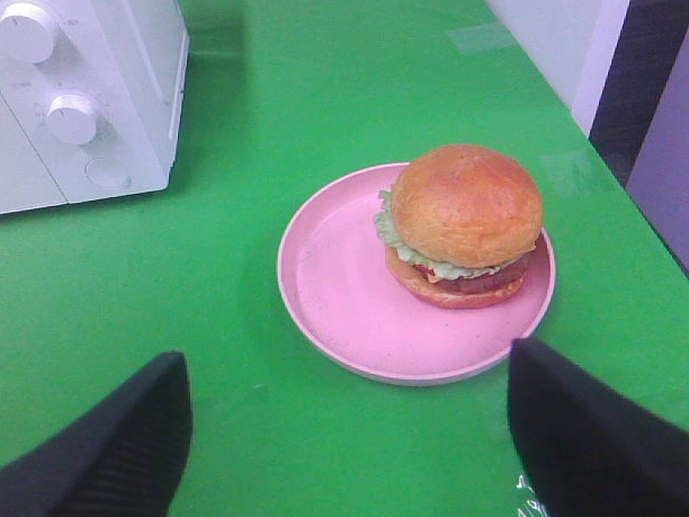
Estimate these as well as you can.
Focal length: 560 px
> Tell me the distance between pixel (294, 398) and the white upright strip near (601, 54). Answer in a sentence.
The real-world distance between pixel (294, 398) and the white upright strip near (601, 54) is approximately 0.394 metres.
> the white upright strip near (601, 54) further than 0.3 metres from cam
yep
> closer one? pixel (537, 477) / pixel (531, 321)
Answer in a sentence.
Between pixel (537, 477) and pixel (531, 321), the one closer to the camera is pixel (537, 477).
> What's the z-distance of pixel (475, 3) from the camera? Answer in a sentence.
The camera depth at pixel (475, 3) is 0.719 metres.
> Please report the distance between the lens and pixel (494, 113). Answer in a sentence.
Pixel (494, 113) sits 0.577 metres from the camera.
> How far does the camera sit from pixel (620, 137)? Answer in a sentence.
The distance from the camera to pixel (620, 137) is 1.458 metres.
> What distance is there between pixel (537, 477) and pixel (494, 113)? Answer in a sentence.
The distance from pixel (537, 477) to pixel (494, 113) is 0.524 metres.
